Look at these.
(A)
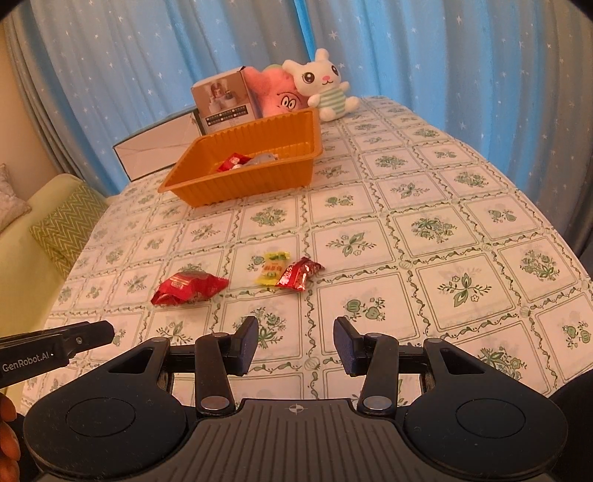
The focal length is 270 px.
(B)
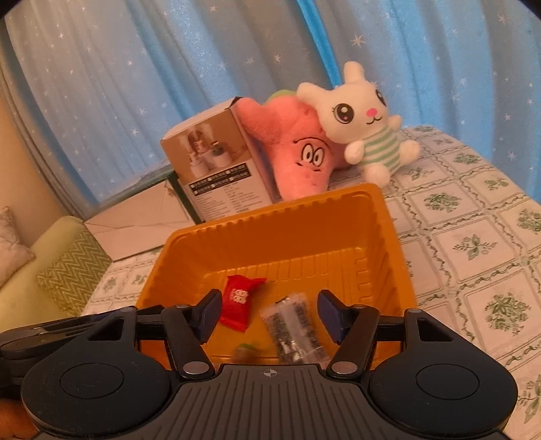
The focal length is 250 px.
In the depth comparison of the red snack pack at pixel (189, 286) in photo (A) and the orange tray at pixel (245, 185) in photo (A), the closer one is the red snack pack.
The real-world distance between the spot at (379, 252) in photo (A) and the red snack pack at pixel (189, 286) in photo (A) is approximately 20.2 centimetres.
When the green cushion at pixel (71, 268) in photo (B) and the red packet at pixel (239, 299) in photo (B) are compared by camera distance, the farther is the green cushion.
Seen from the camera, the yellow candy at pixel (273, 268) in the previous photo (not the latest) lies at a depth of 29.5 centimetres.
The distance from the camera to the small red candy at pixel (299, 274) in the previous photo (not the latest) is 27.6 centimetres.
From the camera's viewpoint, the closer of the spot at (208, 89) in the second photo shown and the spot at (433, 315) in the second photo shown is the spot at (433, 315) in the second photo shown.
